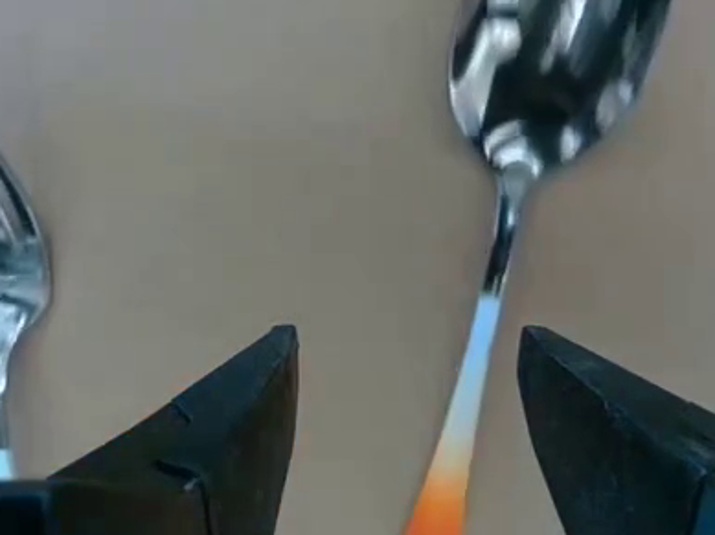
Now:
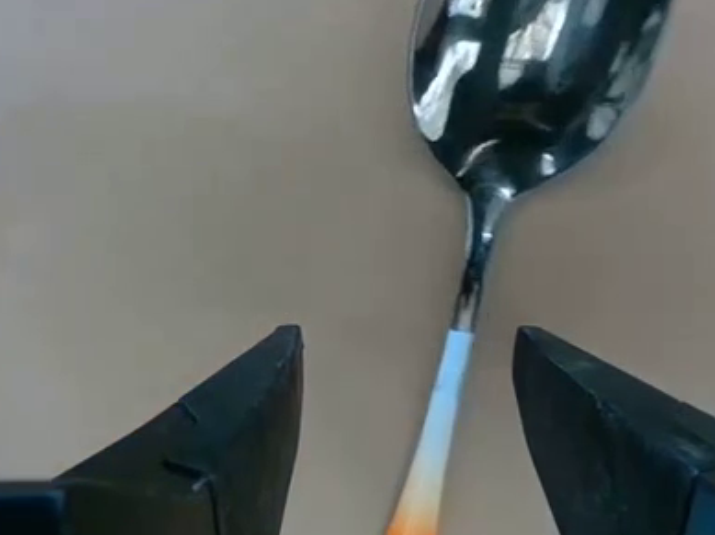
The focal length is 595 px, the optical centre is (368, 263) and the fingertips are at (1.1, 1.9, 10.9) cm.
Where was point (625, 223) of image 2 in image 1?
[637, 202]
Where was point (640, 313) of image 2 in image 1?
[651, 289]
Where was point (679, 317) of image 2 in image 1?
[686, 292]
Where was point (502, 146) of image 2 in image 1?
[528, 130]
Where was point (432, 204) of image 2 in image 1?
[465, 184]
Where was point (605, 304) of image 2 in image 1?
[615, 280]
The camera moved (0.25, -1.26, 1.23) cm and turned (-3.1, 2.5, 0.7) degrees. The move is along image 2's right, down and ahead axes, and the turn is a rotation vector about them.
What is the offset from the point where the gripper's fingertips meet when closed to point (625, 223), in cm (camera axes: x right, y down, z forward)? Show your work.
Match in image 1: (637, 202)
Lens distortion: small
Without the rotation = (637, 202) rotated by (3.1, -2.5, -0.7) degrees = (607, 168)
Parallax in y = 168 - 223 = -55 px
Pixels from centre = 168 - 263 = -95 px
Depth = (focal length * move down - pixels from centre * move ahead) / parallax = (595 * (-1.26) - (-95) * 1.23) / (-55) = (-749.7 - (-116.85)) / (-55) = -632.85 / (-55) = 11.5 cm
Right of the camera = (x - centre x) * depth / focal length = (625 - 368) * 11.5 / 595 = 5.0 cm
Down from the camera = (y - centre y) * depth / focal length = (223 - 263) * 11.5 / 595 = -0.8 cm
From the fingertips = (right, down, depth) - fingertips = (5.0, -0.8, 11.5) - (1.1, 1.9, 10.9) = (3.9, -2.7, 0.6) cm
Between the fingers? no
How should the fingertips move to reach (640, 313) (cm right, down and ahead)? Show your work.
Match in image 1: (651, 289)
Lens distortion: small
Without the rotation = (651, 289) rotated by (3.1, -2.5, -0.7) degrees = (620, 253)
Parallax in y = 253 - 313 = -60 px
Pixels from centre = 253 - 263 = -10 px
Depth = (focal length * move down - pixels from centre * move ahead) / parallax = (595 * (-1.26) - (-10) * 1.23) / (-60) = (-749.7 - (-12.3)) / (-60) = -737.4 / (-60) = 12.3 cm
Right of the camera = (x - centre x) * depth / focal length = (640 - 368) * 12.3 / 595 = 5.6 cm
Down from the camera = (y - centre y) * depth / focal length = (313 - 263) * 12.3 / 595 = 1.0 cm
From the fingertips = (right, down, depth) - fingertips = (5.6, 1.0, 12.3) - (1.1, 1.9, 10.9) = (4.5, -0.9, 1.4) cm
Between the fingers? no
